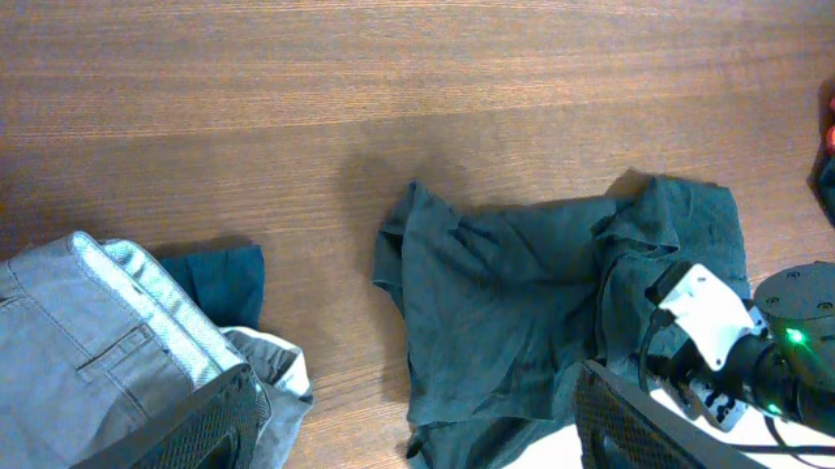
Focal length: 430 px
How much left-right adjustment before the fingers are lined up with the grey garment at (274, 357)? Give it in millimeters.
For the grey garment at (274, 357): 123 millimeters left.

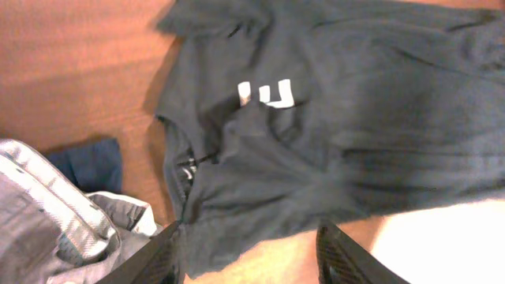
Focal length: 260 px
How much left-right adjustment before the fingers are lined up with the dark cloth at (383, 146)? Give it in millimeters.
For the dark cloth at (383, 146): 212 millimeters right.

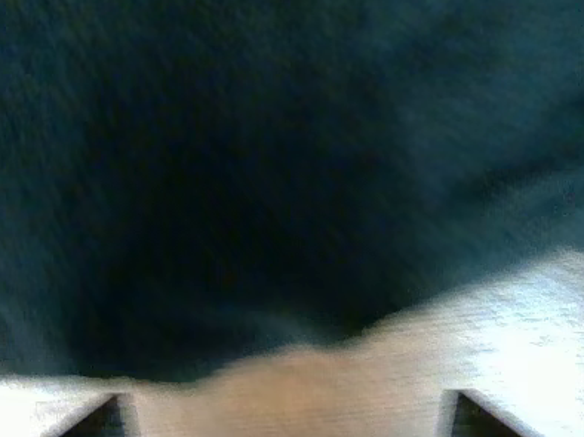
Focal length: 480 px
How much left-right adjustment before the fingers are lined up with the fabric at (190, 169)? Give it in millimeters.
For the fabric at (190, 169): 13 millimeters left.

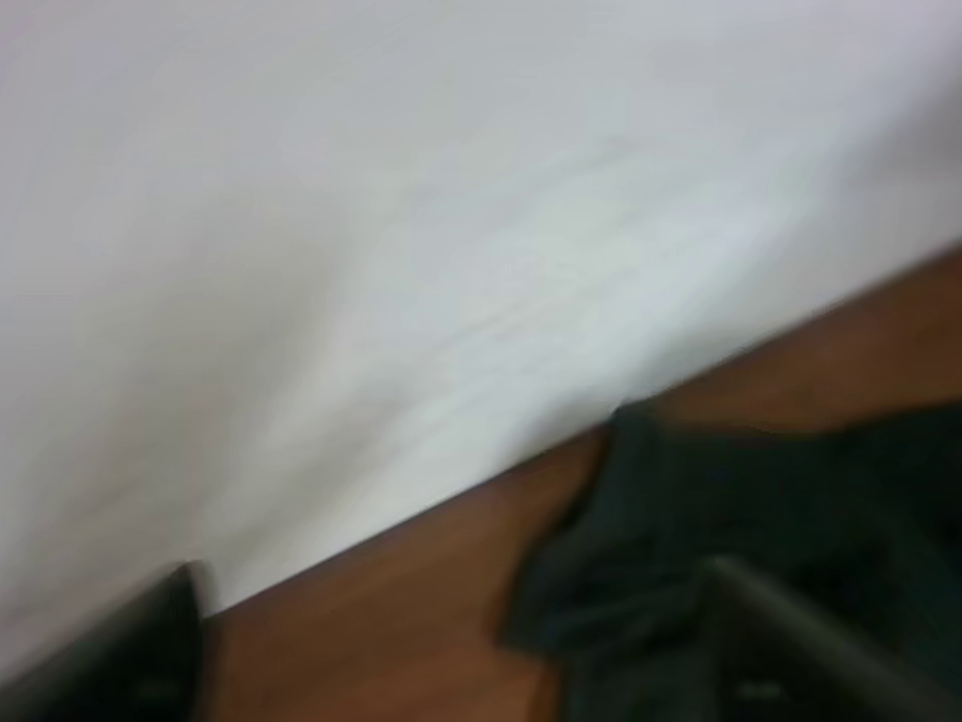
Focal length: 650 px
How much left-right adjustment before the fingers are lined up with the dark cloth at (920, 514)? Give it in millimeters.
For the dark cloth at (920, 514): 217 millimeters right.

